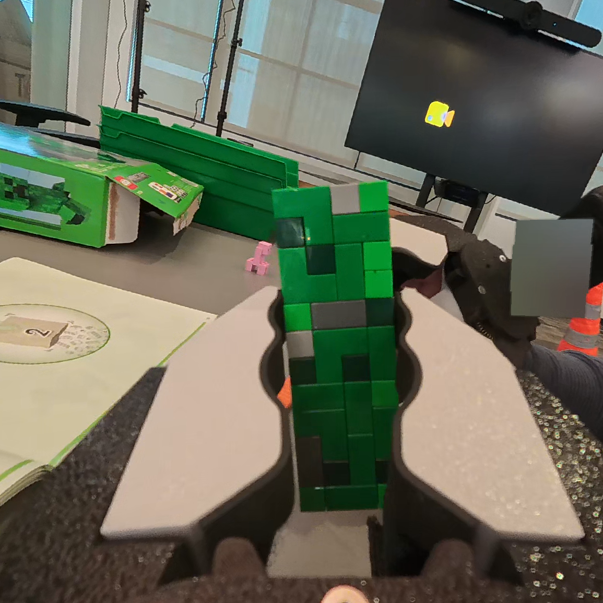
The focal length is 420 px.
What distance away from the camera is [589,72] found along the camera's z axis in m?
2.572

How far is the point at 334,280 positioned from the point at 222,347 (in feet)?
0.122

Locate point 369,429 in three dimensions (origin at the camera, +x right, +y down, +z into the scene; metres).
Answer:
(0.021, 0.039, 0.122)

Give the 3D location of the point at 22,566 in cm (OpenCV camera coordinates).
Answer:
(-3.8, 3.7, 6.0)

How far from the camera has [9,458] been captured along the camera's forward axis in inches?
6.88

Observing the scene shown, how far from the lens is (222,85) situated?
4175 mm

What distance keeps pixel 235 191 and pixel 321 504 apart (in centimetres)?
60.1

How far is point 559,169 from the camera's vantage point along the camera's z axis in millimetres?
2735

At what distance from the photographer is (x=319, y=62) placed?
4025 mm

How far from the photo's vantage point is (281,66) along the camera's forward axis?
408.0cm

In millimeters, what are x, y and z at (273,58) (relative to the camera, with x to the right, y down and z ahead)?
(-217, -2234, 4065)

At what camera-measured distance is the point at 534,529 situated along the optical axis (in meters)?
0.058

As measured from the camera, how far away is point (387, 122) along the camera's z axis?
276.7 centimetres

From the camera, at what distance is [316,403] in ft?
0.406
